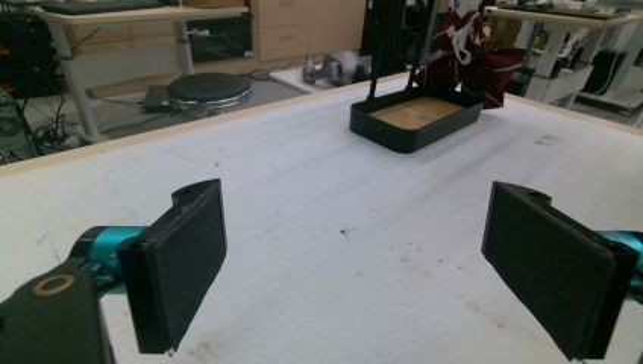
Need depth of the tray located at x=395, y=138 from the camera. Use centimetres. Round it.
The camera is separated from the tray located at x=395, y=138 by 37 cm.
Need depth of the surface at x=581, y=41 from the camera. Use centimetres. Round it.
The camera is separated from the surface at x=581, y=41 by 240 cm.
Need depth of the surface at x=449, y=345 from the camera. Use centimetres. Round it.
The camera is separated from the surface at x=449, y=345 by 18 cm.
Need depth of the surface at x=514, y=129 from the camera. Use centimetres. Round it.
The camera is separated from the surface at x=514, y=129 by 46 cm.
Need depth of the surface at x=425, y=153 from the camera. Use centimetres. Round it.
The camera is separated from the surface at x=425, y=153 by 38 cm.
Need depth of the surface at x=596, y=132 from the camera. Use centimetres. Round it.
The camera is separated from the surface at x=596, y=132 by 48 cm.
